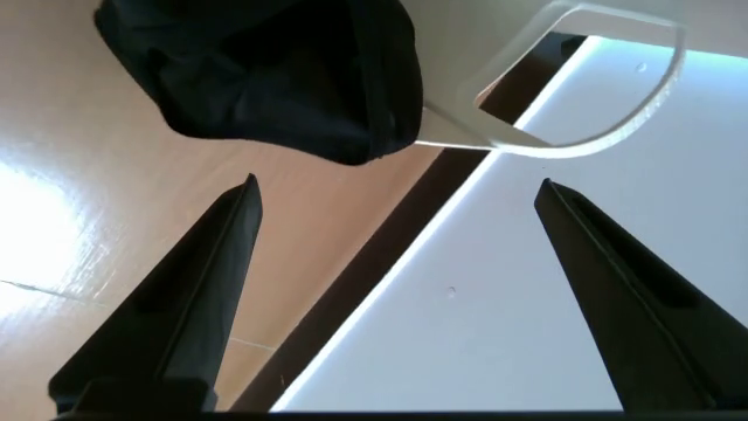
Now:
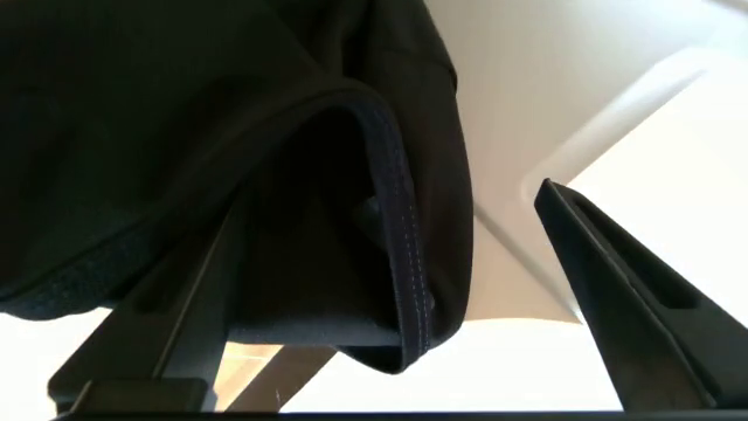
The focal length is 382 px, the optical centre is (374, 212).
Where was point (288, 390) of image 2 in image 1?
[293, 377]
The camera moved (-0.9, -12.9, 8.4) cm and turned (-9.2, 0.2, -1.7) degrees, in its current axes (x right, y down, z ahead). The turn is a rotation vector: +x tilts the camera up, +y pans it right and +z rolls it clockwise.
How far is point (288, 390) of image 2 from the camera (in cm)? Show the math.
Match in image 1: (293, 377)
Lens distortion: small
Without the rotation = (293, 377) rotated by (9.2, -0.2, 1.7) degrees = (292, 306)
Disparity in y = 306 - 390 = -84 px
Pixels from centre = 306 - 212 = 94 px
Depth = (focal length * move down - pixels from centre * move ahead) / disparity = (382 * (-12.9) - 94 * 8.4) / (-84) = (-4927.8 - 789.6) / (-84) = -5717.4 / (-84) = 68.1 cm
